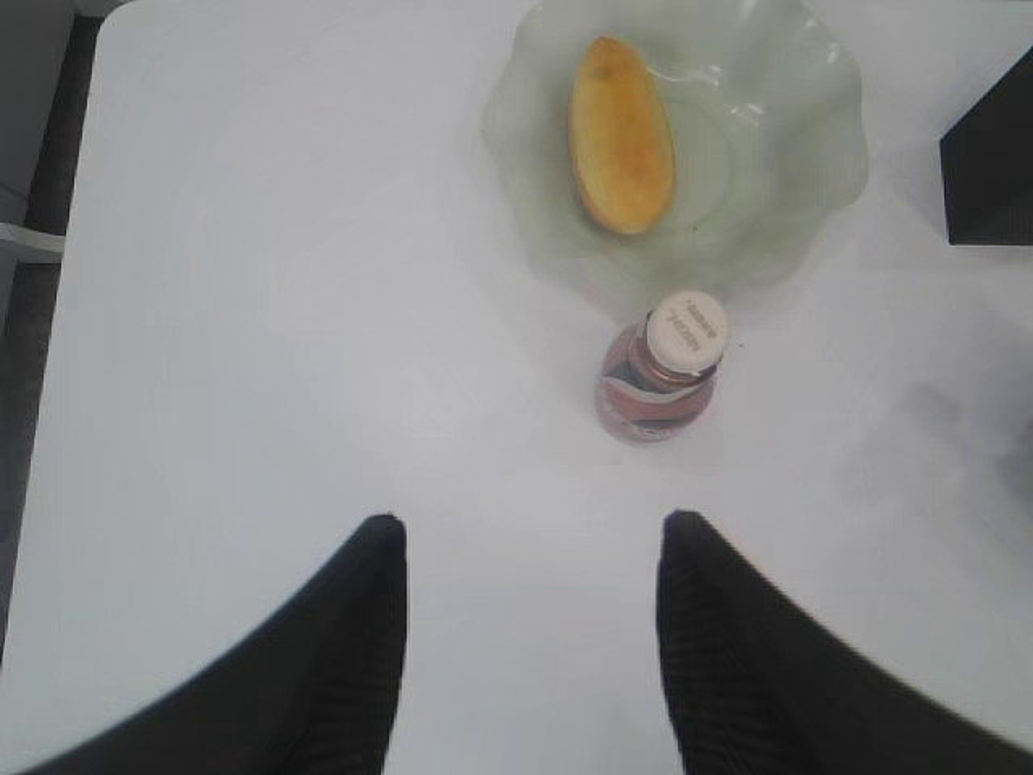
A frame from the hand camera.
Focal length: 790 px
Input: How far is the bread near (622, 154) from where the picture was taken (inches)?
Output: It's about 17 inches away.
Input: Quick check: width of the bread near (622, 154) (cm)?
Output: 6 centimetres wide.
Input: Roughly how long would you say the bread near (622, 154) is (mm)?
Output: Around 118 millimetres, longest side.
